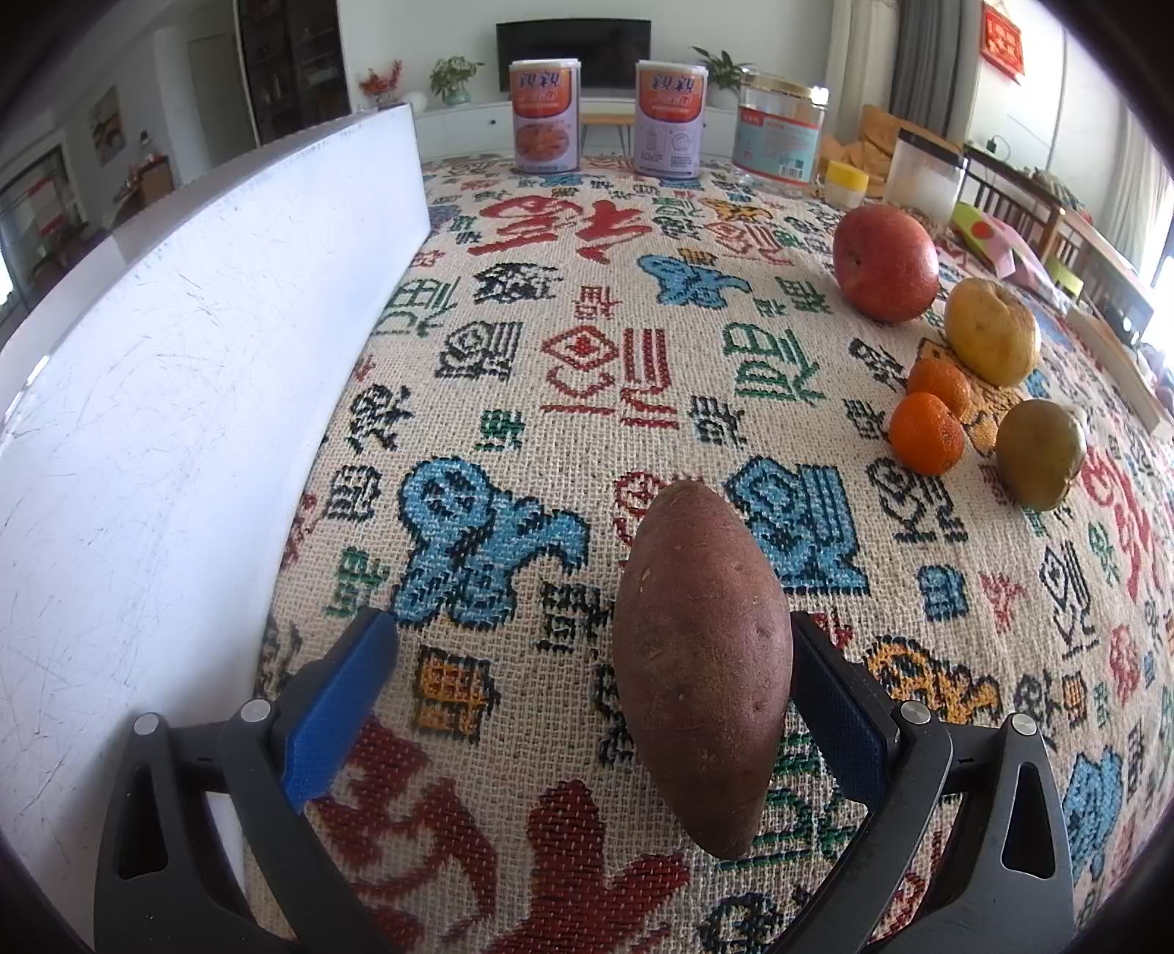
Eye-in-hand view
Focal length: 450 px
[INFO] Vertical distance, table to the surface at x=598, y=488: 0 mm
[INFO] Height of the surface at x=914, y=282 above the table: 38 mm
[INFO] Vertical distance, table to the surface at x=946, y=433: 23 mm
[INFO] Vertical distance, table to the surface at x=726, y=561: 37 mm
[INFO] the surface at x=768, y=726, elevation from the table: 31 mm
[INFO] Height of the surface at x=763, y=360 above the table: 0 mm
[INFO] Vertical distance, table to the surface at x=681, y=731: 31 mm
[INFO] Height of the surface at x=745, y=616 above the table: 37 mm
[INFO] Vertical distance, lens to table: 114 mm
